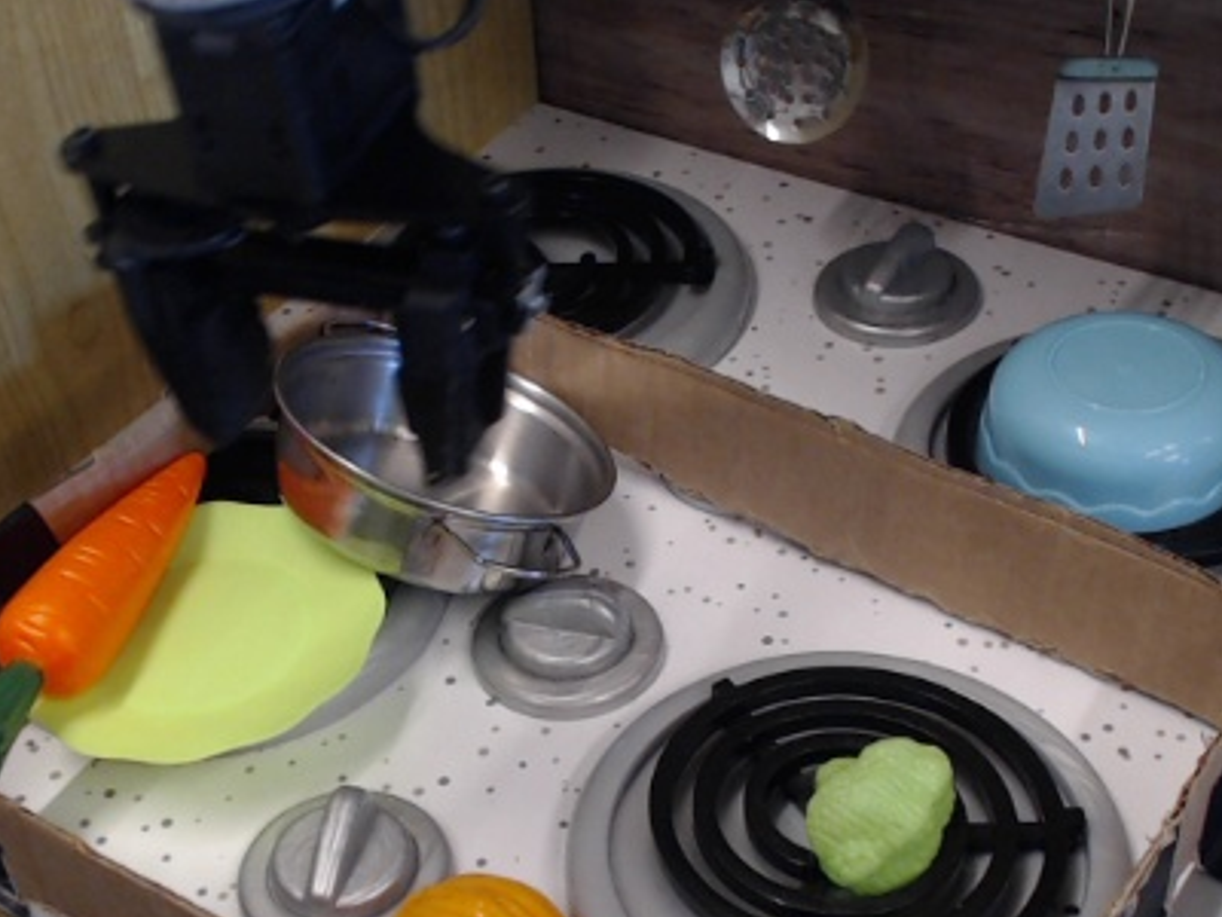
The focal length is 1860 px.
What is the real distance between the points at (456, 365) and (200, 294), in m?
0.065
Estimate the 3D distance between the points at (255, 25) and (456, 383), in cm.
7.7
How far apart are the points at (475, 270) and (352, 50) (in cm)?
4.6
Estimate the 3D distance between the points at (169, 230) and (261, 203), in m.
0.037
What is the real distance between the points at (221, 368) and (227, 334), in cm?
0.7
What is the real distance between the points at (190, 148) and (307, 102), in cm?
2.9
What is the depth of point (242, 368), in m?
0.415
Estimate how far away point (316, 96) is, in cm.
34.2
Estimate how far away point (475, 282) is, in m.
0.363
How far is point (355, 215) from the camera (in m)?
0.353
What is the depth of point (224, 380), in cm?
40.9
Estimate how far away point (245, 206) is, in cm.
35.7
